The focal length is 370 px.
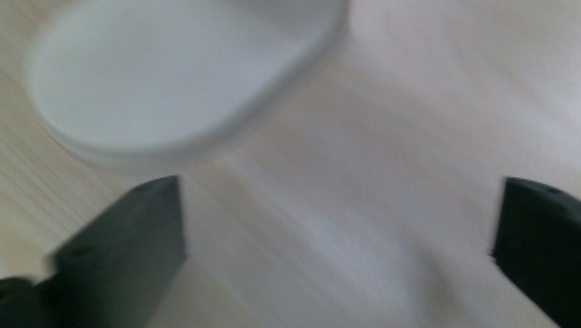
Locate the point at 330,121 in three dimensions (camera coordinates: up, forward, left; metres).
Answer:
(0.017, 0.145, -0.016)

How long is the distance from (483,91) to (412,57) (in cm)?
3.3

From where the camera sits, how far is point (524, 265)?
78mm

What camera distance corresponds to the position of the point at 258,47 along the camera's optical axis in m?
0.16

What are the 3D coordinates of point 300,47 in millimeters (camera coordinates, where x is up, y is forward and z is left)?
(52, 163, -5)

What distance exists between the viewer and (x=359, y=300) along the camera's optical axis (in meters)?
0.11

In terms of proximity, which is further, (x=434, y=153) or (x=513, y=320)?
(x=434, y=153)

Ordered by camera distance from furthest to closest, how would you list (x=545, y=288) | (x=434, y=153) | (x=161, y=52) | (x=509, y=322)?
(x=161, y=52), (x=434, y=153), (x=509, y=322), (x=545, y=288)

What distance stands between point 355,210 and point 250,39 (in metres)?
0.09

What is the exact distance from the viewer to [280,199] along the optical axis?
0.13 m

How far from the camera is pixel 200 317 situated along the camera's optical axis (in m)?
0.11

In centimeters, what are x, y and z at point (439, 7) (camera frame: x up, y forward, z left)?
(7.8, 18.0, -7.5)

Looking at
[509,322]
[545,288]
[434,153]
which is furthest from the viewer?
[434,153]

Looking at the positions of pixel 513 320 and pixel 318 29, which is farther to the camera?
pixel 318 29

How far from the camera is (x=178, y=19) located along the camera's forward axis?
171 mm

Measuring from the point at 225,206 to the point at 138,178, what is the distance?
0.112ft

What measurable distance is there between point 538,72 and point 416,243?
10.4 cm

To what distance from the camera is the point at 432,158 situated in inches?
5.34

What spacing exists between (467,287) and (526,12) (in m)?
0.15

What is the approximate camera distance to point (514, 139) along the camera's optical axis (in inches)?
5.50

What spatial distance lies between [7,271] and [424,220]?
0.14 meters

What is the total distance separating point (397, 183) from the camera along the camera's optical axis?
13.1 cm
